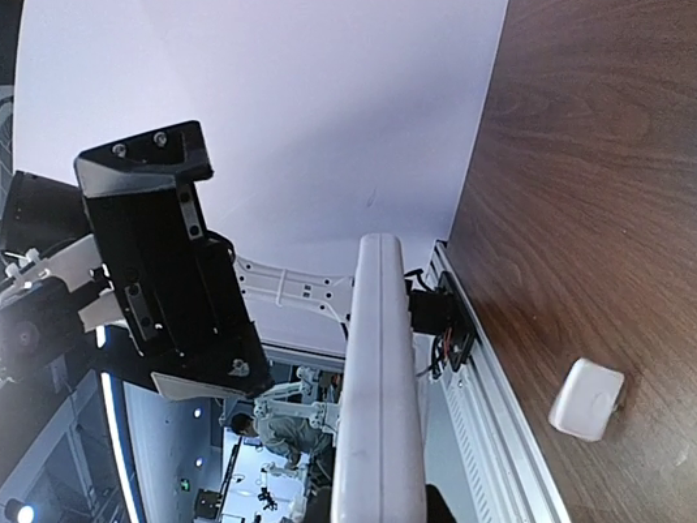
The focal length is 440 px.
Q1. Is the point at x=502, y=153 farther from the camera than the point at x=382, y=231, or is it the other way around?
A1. the point at x=382, y=231

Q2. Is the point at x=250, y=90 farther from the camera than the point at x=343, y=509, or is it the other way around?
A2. the point at x=250, y=90

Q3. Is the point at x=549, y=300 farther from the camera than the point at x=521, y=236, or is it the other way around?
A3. the point at x=521, y=236

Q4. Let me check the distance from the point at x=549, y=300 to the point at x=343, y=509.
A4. 35.5cm

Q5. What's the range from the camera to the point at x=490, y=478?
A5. 39.1cm

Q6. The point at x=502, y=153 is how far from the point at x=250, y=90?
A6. 43.1cm

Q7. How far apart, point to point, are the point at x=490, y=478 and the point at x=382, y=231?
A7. 49.6cm

